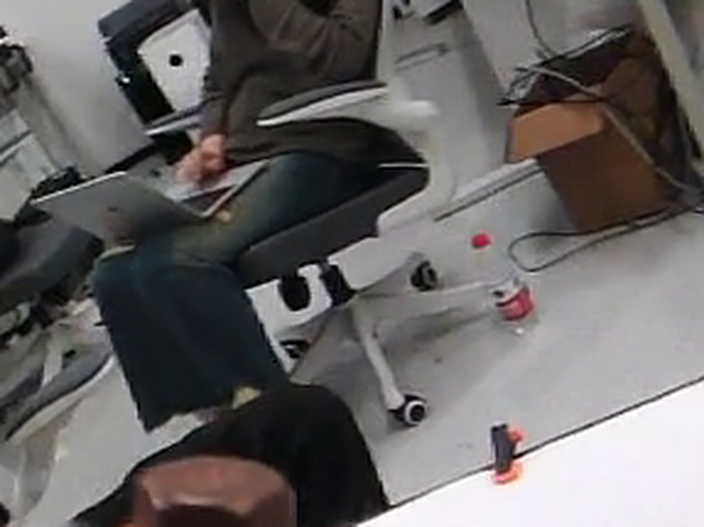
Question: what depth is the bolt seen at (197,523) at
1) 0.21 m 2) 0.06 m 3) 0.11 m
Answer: 3)

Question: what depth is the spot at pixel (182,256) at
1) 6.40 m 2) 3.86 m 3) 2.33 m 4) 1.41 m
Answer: 3)

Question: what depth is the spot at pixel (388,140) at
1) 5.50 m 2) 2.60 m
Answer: 2)

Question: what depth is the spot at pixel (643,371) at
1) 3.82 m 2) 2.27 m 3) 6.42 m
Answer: 2)

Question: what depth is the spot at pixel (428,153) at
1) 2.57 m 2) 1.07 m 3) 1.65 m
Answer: 1)

